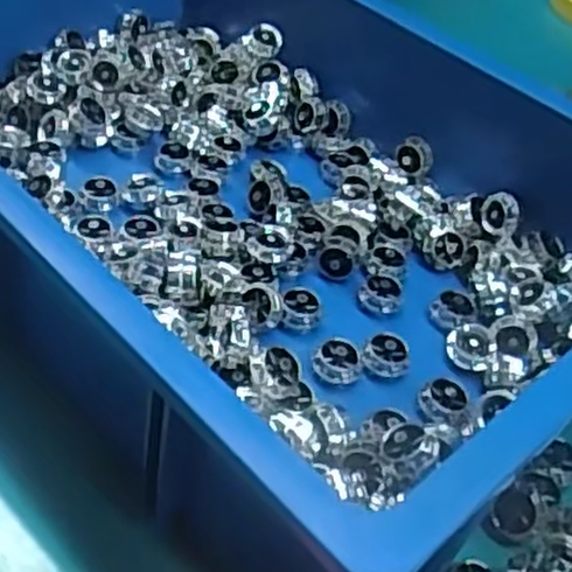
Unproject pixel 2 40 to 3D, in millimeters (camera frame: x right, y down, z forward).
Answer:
(-231, -201, 671)

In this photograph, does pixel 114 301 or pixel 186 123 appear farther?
pixel 186 123

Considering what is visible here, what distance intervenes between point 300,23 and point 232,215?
0.580 feet

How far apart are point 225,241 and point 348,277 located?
74 millimetres

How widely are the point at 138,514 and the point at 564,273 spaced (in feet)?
0.910

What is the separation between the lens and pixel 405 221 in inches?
20.60

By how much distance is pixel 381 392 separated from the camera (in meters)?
0.445

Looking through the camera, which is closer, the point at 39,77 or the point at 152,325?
the point at 152,325

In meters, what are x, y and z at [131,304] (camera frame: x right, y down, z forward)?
(-0.058, 0.007, 0.316)

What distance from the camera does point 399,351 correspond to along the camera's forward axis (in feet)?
1.474

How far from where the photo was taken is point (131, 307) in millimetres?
315

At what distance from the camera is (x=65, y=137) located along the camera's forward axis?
53.7 centimetres

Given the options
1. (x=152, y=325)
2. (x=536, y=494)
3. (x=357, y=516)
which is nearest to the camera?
(x=357, y=516)

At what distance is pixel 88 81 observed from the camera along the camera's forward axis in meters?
0.550

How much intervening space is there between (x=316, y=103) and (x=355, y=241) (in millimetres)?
137

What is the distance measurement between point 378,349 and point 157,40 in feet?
0.966

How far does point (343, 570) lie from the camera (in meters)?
0.260

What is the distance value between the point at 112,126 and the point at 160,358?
0.293 metres

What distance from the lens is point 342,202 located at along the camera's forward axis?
0.534 meters

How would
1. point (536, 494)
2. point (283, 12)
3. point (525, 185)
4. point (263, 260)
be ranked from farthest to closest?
point (283, 12)
point (525, 185)
point (263, 260)
point (536, 494)

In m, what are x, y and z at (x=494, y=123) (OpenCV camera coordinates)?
(0.129, -0.102, 0.534)

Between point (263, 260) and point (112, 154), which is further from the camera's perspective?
point (112, 154)

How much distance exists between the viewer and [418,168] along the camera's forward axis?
0.558m
